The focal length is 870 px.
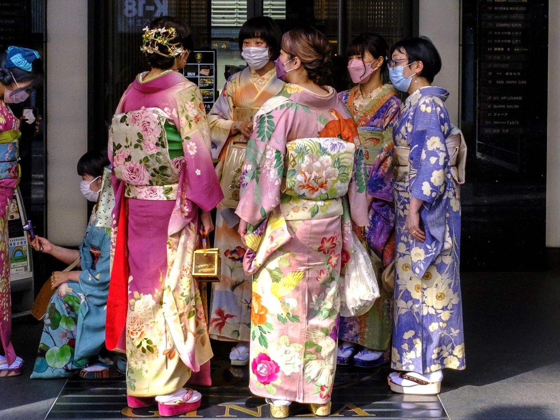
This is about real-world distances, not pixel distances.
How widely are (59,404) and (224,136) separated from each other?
162cm

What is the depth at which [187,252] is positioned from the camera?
3.86 meters

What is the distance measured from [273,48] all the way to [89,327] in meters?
1.73

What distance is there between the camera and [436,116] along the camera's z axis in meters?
4.09

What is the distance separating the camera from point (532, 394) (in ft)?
13.7

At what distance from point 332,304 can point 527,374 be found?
131 centimetres

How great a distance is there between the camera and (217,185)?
385 centimetres

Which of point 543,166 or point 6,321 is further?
point 543,166

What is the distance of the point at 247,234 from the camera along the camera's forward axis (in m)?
3.82

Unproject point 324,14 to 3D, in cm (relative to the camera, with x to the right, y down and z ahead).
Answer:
(34, -153, 685)

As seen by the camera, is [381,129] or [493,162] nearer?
[381,129]

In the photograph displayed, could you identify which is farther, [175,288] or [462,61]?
[462,61]

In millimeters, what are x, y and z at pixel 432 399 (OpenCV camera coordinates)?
(714, 890, 4121)

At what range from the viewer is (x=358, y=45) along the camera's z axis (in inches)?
189

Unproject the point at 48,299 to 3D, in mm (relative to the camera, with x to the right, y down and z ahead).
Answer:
(-1193, 460, 4466)

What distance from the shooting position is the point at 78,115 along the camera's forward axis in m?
6.73

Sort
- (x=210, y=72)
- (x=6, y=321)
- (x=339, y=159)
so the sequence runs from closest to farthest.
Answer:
1. (x=339, y=159)
2. (x=6, y=321)
3. (x=210, y=72)

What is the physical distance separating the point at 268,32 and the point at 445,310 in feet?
5.53

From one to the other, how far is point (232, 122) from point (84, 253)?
1.03m

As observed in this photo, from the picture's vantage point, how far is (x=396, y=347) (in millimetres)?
4246

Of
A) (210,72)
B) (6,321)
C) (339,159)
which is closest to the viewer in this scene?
(339,159)

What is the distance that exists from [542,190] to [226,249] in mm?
3457

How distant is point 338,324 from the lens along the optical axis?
3916 millimetres
